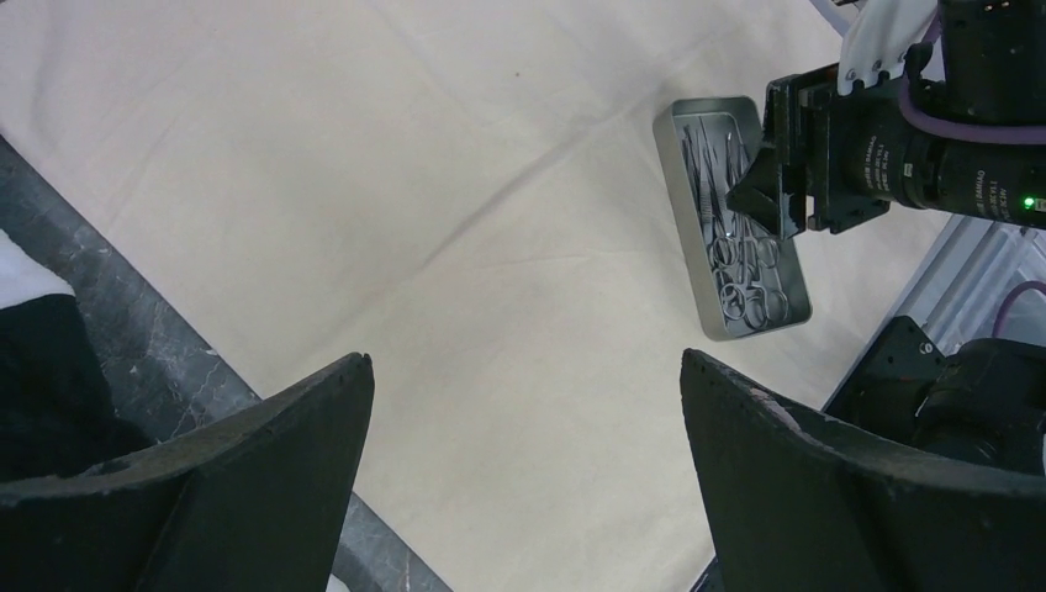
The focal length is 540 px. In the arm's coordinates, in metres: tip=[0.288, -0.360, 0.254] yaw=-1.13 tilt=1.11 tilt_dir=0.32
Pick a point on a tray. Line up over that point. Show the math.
Tray: pixel (691, 210)
Where the gripper would land: (444, 394)
Gap right in the image ≈ 0.199 m
Gap up in the image ≈ 0.152 m
Image right, in the arm's axes = (cos(yaw), sin(yaw)) = (cos(-1.13), sin(-1.13)) = (0.427, -0.904)
Image up, in the arm's axes = (-sin(yaw), cos(yaw)) = (0.904, 0.427)
Move = gap right × image right + gap up × image up = 0.199 × (0.427, -0.904) + 0.152 × (0.904, 0.427) = (0.222, -0.115) m
Goal = tip + move = (0.288, -0.360) + (0.222, -0.115) = (0.510, -0.475) m
Distance to move = √(0.222² + (-0.115)²) = 0.250 m
Lined up before moving (within 0.02 m)? 0.250 ≥ 0.02, so no
